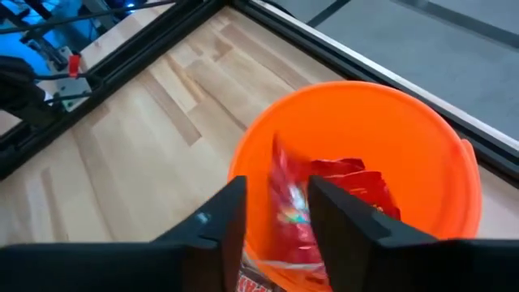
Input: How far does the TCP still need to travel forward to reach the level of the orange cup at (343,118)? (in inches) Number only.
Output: 4.6
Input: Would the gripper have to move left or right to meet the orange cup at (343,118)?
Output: right
